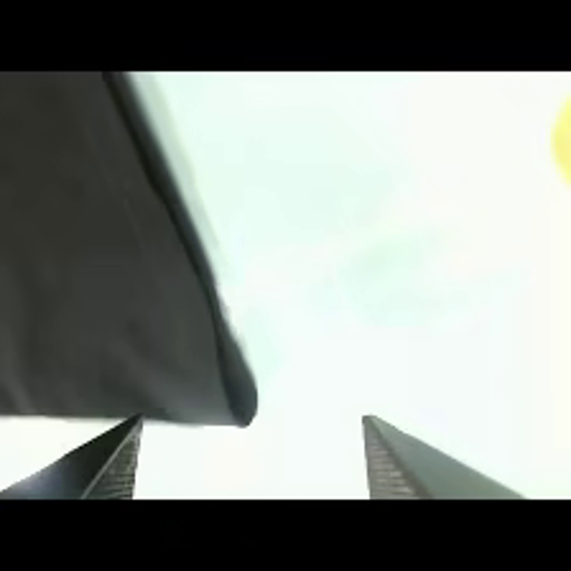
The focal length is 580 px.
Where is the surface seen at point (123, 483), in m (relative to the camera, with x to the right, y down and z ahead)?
(-0.037, 0.049, 0.173)

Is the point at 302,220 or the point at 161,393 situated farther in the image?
the point at 161,393

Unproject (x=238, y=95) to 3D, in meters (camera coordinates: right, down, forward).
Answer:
(-0.003, -0.066, 0.175)

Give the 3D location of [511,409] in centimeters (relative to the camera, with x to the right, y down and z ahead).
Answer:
(8.3, 2.9, 18.4)

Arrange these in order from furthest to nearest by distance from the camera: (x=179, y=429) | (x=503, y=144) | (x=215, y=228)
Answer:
1. (x=179, y=429)
2. (x=215, y=228)
3. (x=503, y=144)

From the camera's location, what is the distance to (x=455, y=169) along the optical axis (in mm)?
155

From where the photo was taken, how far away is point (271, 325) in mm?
215

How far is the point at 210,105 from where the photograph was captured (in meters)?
0.181

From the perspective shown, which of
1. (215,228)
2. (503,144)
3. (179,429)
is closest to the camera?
(503,144)

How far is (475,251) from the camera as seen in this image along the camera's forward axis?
0.164 meters

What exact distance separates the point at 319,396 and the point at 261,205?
78 mm

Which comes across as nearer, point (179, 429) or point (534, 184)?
point (534, 184)

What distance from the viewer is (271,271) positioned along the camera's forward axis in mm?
202

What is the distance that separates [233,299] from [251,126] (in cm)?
6.5

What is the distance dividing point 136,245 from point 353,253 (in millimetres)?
88

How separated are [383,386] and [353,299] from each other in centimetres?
3.5

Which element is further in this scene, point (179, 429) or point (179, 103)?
point (179, 429)

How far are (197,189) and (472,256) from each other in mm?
92

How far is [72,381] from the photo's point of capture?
30.0 centimetres

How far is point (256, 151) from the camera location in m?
0.182

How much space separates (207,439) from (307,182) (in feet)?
0.468

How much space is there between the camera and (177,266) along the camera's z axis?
0.222m

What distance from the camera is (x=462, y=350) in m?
0.182
